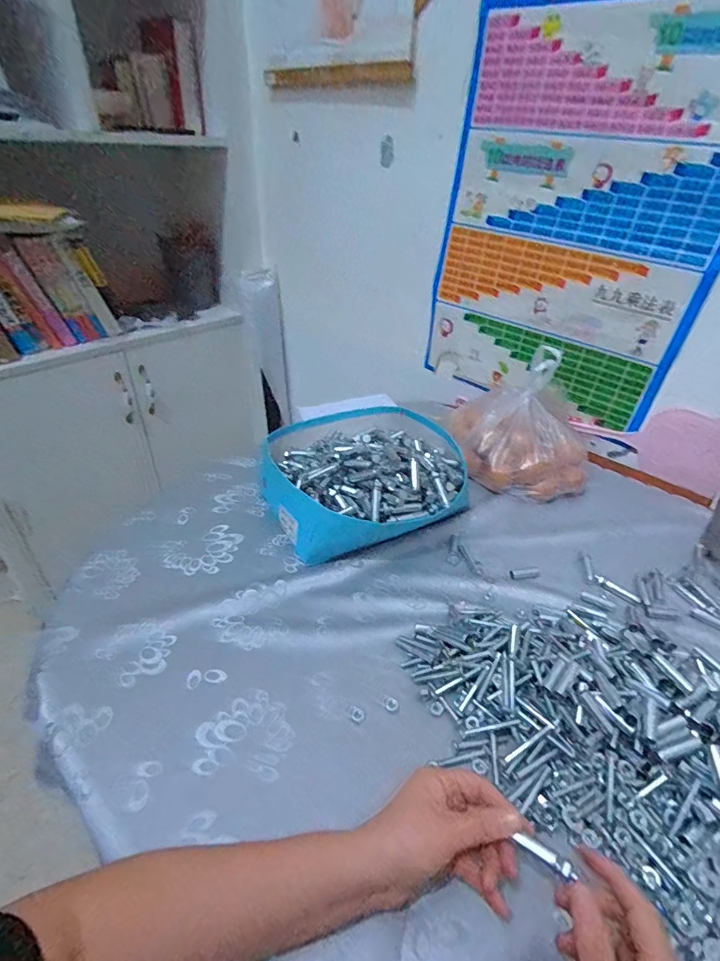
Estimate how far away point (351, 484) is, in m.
0.644
